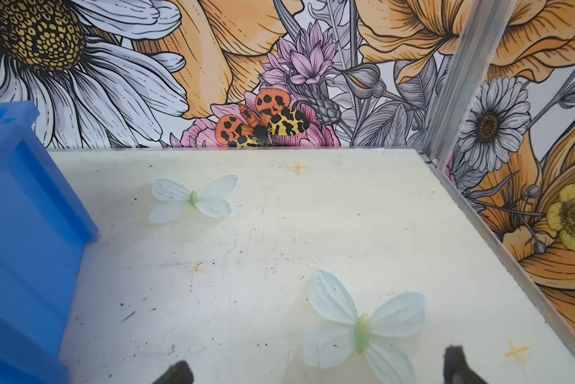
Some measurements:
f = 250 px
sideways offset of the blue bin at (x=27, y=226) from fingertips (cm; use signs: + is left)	20.0
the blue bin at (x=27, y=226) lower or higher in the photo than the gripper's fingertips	higher
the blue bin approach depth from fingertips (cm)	9.8
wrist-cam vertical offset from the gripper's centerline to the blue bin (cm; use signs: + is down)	-0.9
